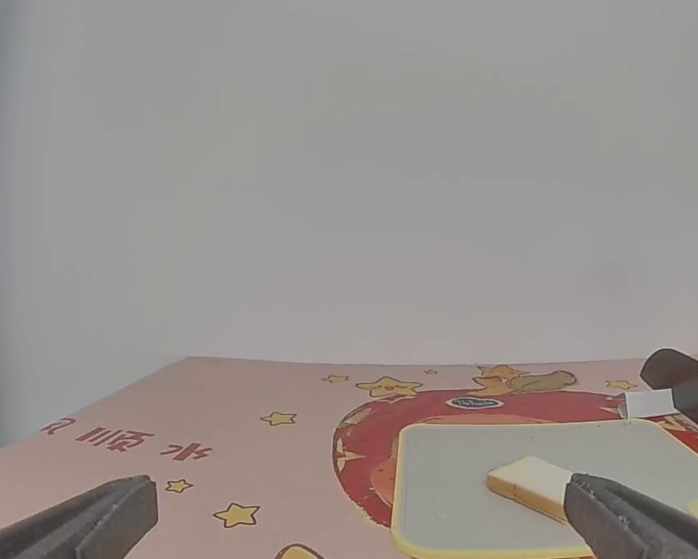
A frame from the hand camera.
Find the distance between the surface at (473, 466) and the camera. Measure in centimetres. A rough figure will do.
34 centimetres

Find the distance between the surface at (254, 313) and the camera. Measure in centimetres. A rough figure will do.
70 centimetres

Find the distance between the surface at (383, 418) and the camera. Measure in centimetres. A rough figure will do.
46 centimetres

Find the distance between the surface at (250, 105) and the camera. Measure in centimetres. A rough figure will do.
69 centimetres

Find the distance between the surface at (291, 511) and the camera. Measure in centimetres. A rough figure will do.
28 centimetres

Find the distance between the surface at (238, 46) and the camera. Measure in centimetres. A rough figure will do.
69 centimetres

